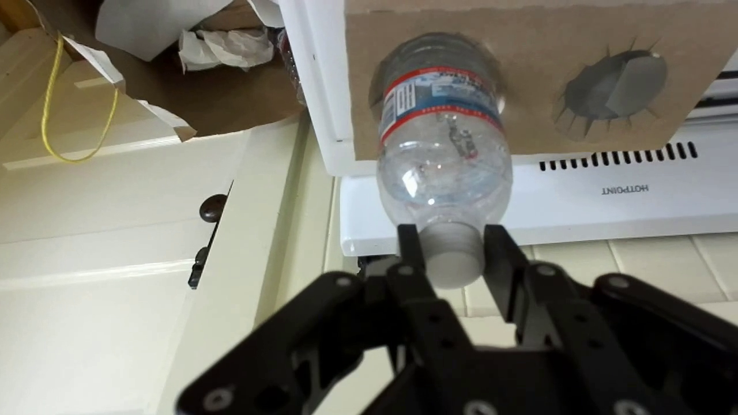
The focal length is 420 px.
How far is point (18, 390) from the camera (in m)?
0.630
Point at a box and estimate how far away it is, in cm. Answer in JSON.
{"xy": [659, 44], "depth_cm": 21.8}
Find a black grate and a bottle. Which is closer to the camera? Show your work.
Black grate: pixel (682, 150), depth ≈ 44.7 cm
Bottle: pixel (444, 162), depth ≈ 17.8 cm
Compare the depths: 17.8 < 44.7
Closer: bottle
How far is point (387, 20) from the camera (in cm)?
21.9
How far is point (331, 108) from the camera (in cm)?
40.9
